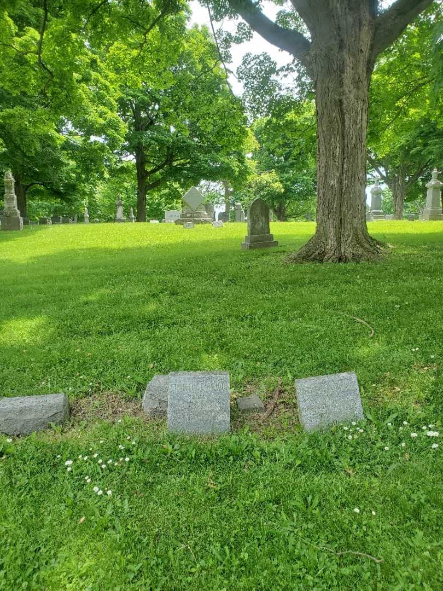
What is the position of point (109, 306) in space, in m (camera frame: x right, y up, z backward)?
(-1.79, -0.17, -6.29)

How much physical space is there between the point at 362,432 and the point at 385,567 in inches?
43.4

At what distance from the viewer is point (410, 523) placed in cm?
215

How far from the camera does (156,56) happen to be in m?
11.6

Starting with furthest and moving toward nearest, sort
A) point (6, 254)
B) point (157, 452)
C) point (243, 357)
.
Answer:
point (6, 254), point (243, 357), point (157, 452)

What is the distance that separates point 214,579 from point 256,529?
1.21 ft

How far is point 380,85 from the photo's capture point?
13.1 meters

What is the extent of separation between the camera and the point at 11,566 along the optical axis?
6.63 ft

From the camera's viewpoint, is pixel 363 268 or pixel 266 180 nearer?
pixel 363 268

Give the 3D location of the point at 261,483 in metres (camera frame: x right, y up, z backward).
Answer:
(0.25, -1.21, -2.52)

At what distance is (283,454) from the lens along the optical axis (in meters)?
2.79

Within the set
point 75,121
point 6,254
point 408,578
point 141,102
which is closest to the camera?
point 408,578

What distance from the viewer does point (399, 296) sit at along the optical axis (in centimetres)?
571

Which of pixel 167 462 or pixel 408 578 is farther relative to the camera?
pixel 167 462

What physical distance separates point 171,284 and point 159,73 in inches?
390

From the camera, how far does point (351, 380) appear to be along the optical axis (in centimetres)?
320

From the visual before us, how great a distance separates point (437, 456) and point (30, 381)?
146 inches

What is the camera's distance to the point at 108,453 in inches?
115

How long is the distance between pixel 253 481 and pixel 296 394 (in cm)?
91

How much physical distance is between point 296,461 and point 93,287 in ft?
19.4

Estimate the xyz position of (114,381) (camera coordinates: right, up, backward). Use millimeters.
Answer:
(-1104, -880, -4031)

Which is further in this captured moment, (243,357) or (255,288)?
(255,288)

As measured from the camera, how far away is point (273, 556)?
6.66 ft
